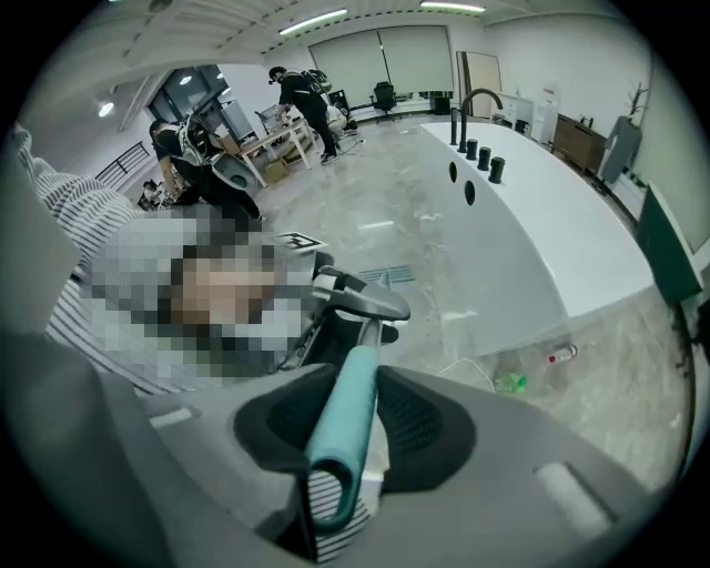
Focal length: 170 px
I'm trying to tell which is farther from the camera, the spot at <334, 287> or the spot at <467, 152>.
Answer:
Probably the spot at <467, 152>.
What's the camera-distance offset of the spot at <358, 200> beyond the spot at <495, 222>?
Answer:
I'd say 1.07 m.
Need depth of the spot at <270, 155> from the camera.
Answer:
Its depth is about 3.16 m.
